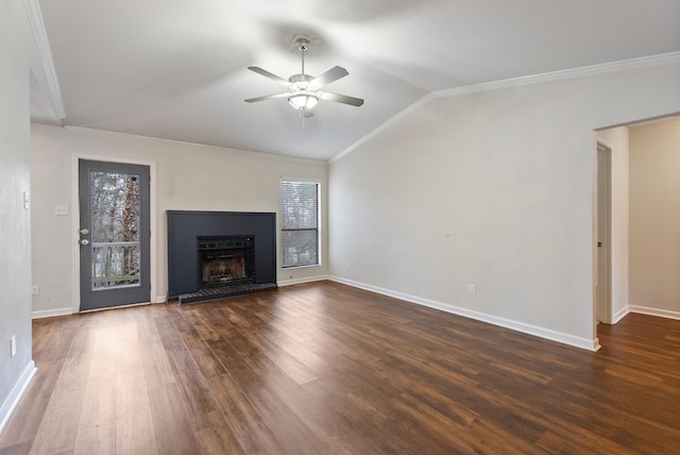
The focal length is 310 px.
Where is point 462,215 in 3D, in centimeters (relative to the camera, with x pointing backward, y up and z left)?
(-405, 16, -163)

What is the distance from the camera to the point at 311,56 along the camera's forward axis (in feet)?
10.3

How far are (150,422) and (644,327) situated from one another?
5.04 m

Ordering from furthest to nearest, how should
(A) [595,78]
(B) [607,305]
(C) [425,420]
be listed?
1. (B) [607,305]
2. (A) [595,78]
3. (C) [425,420]

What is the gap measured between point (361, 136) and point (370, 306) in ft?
9.66

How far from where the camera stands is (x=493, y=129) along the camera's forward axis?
3727 mm

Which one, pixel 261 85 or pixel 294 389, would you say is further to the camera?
pixel 261 85

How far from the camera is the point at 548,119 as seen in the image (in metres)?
3.27

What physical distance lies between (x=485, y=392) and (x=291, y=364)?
157cm

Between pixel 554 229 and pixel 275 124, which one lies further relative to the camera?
pixel 275 124

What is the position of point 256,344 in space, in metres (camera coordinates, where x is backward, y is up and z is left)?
(-3.14, -1.21, 0.86)

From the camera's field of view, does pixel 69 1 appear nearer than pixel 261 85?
Yes

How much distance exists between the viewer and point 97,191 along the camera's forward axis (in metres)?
4.38

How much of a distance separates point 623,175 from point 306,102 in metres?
4.28

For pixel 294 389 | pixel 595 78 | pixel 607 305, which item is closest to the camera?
pixel 294 389

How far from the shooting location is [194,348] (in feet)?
10.1

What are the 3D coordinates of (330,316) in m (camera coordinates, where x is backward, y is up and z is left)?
(-4.07, -1.18, 0.12)

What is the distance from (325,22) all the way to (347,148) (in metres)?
3.33

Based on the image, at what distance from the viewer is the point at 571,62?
115 inches

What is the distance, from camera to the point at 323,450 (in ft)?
5.58

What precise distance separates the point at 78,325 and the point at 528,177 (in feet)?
18.4

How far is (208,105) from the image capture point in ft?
12.9

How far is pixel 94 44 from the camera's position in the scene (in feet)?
8.71
